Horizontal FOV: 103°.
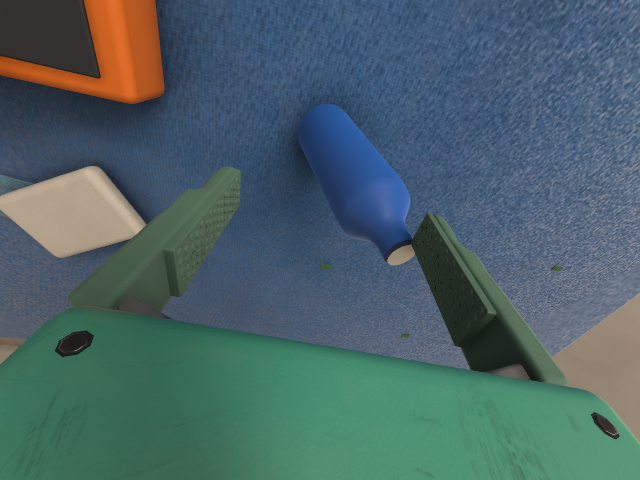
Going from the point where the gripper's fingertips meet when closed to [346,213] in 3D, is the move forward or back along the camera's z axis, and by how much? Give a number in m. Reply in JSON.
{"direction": "forward", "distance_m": 0.027}

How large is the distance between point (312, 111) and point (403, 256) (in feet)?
0.544

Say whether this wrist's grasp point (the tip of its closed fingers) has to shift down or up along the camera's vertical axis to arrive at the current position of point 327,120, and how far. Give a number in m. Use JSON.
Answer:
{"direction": "up", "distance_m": 0.087}

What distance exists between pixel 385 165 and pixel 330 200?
0.046 meters

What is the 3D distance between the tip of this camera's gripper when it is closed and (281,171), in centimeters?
17.2

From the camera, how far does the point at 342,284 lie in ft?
1.345

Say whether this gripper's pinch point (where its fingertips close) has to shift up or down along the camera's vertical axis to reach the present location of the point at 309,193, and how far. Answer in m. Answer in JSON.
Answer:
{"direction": "up", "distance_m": 0.040}

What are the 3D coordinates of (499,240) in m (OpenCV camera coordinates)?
(0.262, 0.001, 0.371)

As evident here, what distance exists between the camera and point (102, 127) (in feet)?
0.858

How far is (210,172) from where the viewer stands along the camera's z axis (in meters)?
0.294

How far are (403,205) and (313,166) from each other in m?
0.090

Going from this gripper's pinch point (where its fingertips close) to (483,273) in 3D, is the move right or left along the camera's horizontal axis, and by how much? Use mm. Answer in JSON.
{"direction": "right", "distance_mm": 61}

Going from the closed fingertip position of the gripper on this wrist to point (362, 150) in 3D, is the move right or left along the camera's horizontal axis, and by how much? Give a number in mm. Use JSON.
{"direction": "right", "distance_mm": 24}

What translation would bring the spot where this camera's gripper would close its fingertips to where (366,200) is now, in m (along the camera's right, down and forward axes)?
(0.023, -0.008, 0.019)

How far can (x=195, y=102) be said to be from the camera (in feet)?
0.827

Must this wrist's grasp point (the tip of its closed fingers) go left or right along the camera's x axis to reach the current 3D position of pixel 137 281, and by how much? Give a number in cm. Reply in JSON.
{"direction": "left", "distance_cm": 5.5}

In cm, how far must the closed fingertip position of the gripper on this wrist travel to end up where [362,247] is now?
23.1

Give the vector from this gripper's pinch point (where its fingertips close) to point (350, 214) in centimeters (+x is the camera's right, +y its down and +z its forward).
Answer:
(1.3, 0.0, 2.6)

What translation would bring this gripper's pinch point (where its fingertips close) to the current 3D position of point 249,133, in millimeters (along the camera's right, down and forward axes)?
(-82, -96, 126)

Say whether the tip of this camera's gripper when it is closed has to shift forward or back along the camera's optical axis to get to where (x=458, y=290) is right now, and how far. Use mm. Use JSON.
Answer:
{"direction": "back", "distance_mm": 41}
